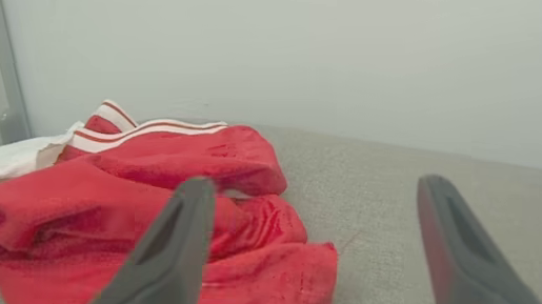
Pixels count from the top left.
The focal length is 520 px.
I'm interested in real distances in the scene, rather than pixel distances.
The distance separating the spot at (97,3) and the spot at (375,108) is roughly 43.9 centimeters.
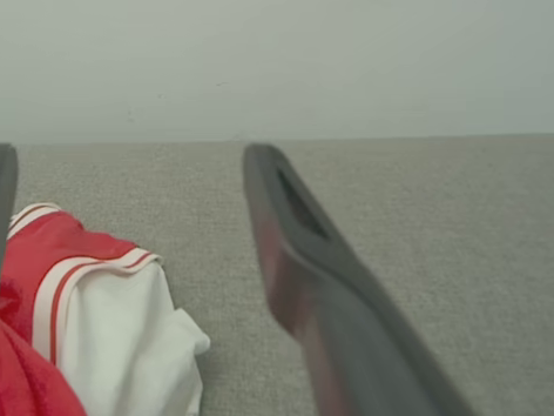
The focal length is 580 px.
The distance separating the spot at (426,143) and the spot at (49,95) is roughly 41.8 centimeters.
